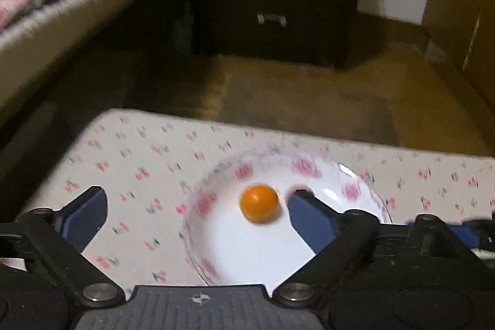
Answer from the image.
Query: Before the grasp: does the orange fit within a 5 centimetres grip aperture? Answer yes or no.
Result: yes
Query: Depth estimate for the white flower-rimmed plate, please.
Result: roughly 26.8 centimetres
